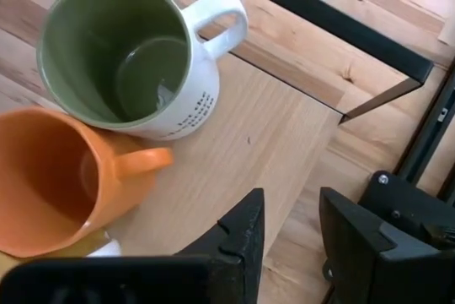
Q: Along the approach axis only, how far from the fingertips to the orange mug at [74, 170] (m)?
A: 0.121 m from the fingertips.
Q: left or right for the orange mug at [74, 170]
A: Confirmed: left.
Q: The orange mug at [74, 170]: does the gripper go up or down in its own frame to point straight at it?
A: Move down.
